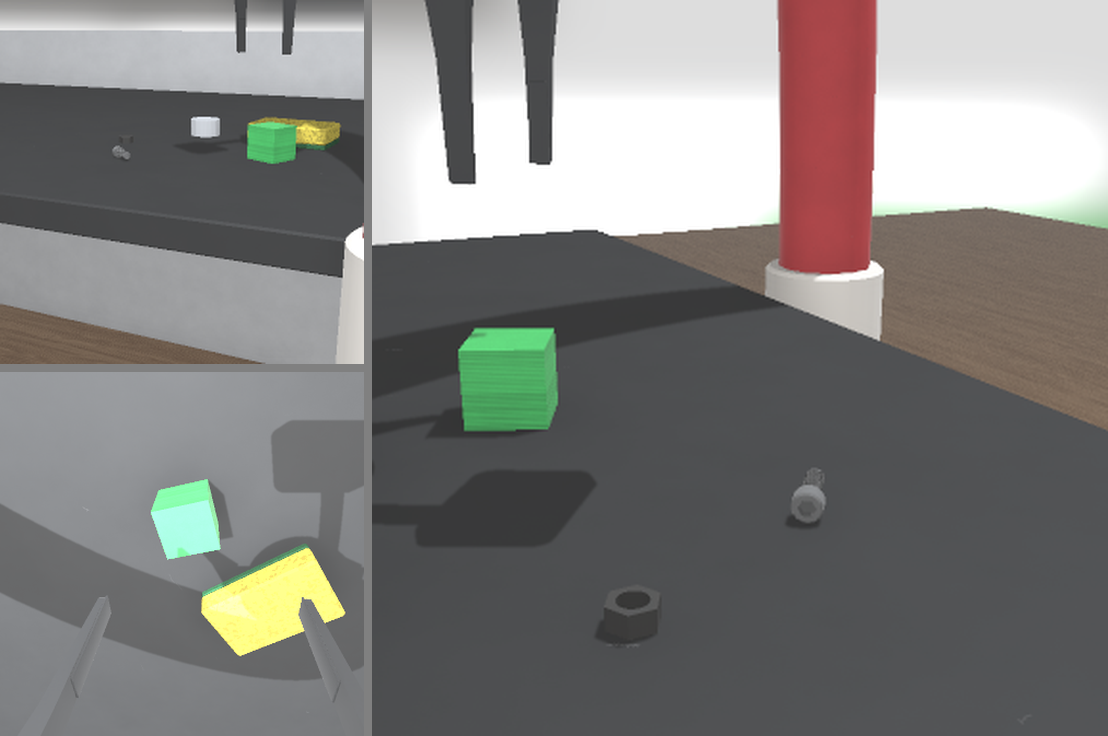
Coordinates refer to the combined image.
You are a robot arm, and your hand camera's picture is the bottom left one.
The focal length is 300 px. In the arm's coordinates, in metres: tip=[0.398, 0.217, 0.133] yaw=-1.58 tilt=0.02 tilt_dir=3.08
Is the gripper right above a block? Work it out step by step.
Block: pixel (186, 520)
Spot straight below the gripper: (204, 519)
Gap right in the image ~ -0.013 m
Gap up in the image ~ 0.000 m
Image right, in the arm's axes = (cos(yaw), sin(yaw)) = (cos(-1.58), sin(-1.58)) = (-0.009, -1.000)
Image up, in the arm's axes = (-sin(yaw), cos(yaw)) = (1.000, -0.009)
Move = gap right * image right + gap up * image up = -0.013 * (-0.009, -1.000) + 0.000 * (1.000, -0.009) = (0.000, 0.013) m
Goal = tip + move = (0.398, 0.217) + (0.000, 0.013) = (0.398, 0.230) m
Length of the move = sqrt(0.000**2 + 0.013**2) = 0.013 m
Lined up (within 0.02 m)? 0.013 < 0.02, so yes
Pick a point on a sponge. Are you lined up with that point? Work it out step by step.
Sponge: pixel (269, 600)
Spot straight below the gripper: (204, 519)
Gap right in the image ~ 0.054 m
Gap up in the image ~ -0.083 m
Image right, in the arm's axes = (cos(yaw), sin(yaw)) = (cos(-1.58), sin(-1.58)) = (-0.009, -1.000)
Image up, in the arm's axes = (-sin(yaw), cos(yaw)) = (1.000, -0.009)
Move = gap right * image right + gap up * image up = 0.054 * (-0.009, -1.000) + (-0.083) * (1.000, -0.009) = (-0.083, -0.053) m
Goal = tip + move = (0.398, 0.217) + (-0.083, -0.053) = (0.315, 0.164) m
Length of the move = sqrt((-0.083)**2 + (-0.053)**2) = 0.098 m
Lined up (within 0.02 m)? 0.098 >= 0.02, so no
